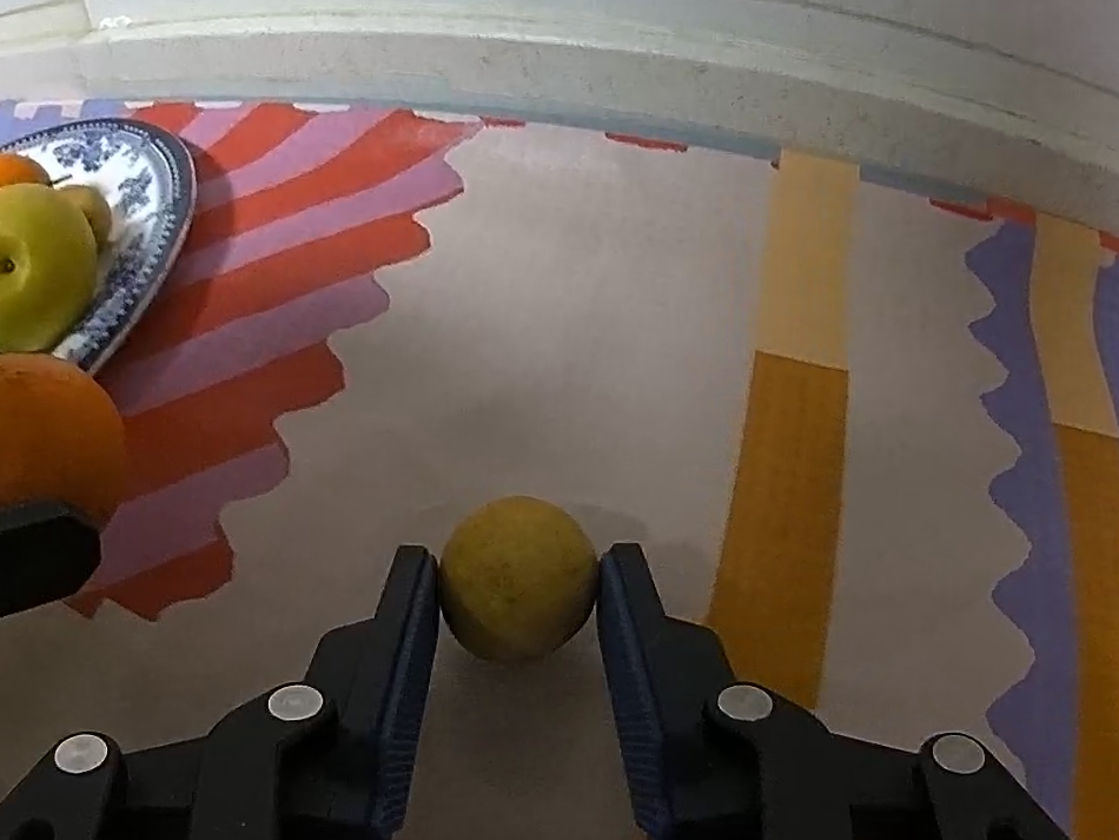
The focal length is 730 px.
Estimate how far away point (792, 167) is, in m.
0.204
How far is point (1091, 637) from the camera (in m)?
0.115
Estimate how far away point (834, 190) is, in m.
0.200
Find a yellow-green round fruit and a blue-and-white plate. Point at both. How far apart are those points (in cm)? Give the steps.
Yellow-green round fruit: at (516, 561), depth: about 11.0 cm
Blue-and-white plate: at (143, 247), depth: about 19.9 cm
Offset in the image plane: about 13.2 cm
Depth offset = 19.9 - 11.0 = 8.9 cm
Total distance = sqrt(offset in the image plane^2 + depth offset^2) = sqrt(13.2^2 + 8.9^2) = 15.9 cm
